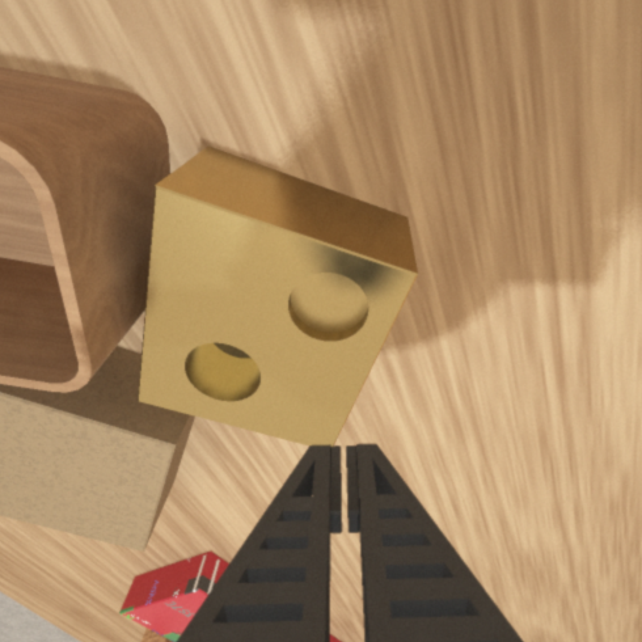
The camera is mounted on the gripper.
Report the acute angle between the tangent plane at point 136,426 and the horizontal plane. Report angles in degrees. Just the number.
89
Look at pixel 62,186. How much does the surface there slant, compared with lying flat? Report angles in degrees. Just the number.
90
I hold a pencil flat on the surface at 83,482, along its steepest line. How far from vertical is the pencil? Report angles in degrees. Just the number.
90
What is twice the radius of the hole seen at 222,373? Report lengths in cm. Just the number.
2.4
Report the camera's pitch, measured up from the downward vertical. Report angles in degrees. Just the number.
34
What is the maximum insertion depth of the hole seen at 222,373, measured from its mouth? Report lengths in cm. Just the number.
2.3
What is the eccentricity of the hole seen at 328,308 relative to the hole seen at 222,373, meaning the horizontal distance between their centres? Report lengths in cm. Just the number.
4.2
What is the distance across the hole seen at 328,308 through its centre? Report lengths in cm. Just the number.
2.3
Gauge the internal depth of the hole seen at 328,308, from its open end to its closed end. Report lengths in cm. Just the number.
0.5
